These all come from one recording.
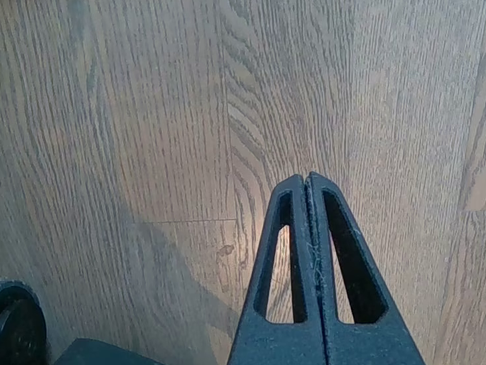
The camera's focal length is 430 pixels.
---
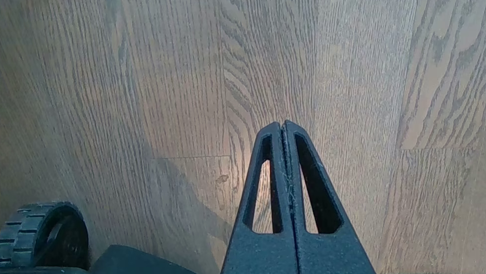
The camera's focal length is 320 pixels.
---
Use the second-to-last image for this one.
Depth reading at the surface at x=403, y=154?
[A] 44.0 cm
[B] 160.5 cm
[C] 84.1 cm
A
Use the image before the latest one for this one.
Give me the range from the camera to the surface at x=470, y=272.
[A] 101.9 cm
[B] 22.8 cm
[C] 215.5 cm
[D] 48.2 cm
D
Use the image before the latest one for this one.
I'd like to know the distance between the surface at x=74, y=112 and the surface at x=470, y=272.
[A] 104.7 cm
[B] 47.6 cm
B
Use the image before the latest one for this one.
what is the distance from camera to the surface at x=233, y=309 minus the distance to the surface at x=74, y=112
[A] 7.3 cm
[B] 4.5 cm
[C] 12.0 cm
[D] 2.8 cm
A
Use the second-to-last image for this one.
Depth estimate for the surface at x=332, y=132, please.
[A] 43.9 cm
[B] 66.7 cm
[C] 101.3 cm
A
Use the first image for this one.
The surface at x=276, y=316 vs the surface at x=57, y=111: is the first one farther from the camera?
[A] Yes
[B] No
A
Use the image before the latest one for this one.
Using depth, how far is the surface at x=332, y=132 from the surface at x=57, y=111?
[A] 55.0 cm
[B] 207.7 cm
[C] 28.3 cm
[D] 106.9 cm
C
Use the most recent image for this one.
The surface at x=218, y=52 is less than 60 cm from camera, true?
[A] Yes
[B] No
A
